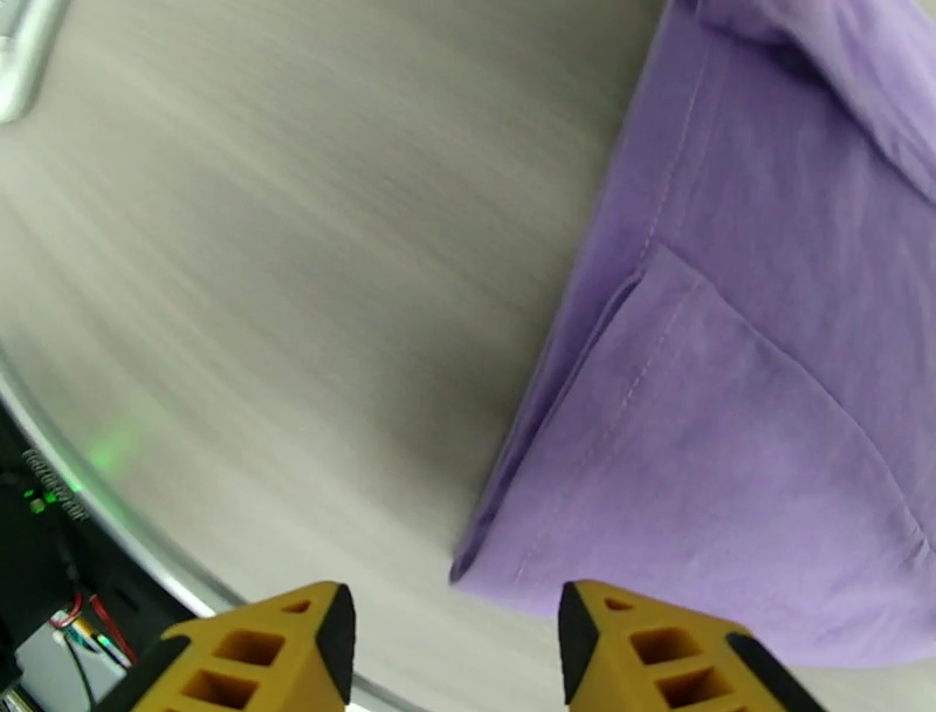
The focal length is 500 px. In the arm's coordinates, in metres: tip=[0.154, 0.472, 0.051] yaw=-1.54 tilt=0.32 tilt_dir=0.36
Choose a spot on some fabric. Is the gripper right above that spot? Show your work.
Fabric: at (720, 449)
Where the gripper would land: (490, 513)
Error right in the picture ≈ 0.064 m
Error up in the picture ≈ 0.019 m
Picture right, in the arm's axes = (cos(yaw), sin(yaw)) = (cos(-1.54), sin(-1.54)) = (0.031, -1.000)
Picture up, in the arm's axes = (-sin(yaw), cos(yaw)) = (1.000, 0.031)
Move = error right × picture right + error up × picture up = 0.064 × (0.031, -1.000) + 0.019 × (1.000, 0.031) = (0.021, -0.063) m
Goal = tip + move = (0.154, 0.472) + (0.021, -0.063) = (0.175, 0.409) m
Distance to move = √(0.021² + (-0.063)²) = 0.066 m
Lined up (within 0.02 m)? 0.066 ≥ 0.02, so no
